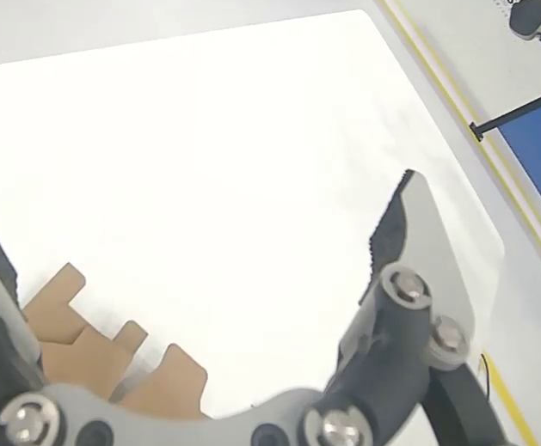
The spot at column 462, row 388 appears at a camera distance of 0.09 metres.
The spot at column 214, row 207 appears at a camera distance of 0.39 metres.
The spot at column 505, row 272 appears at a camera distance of 2.66 metres.
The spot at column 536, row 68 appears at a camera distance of 2.88 metres.
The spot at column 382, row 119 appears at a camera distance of 0.75 metres.
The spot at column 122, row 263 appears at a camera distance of 0.30 metres.
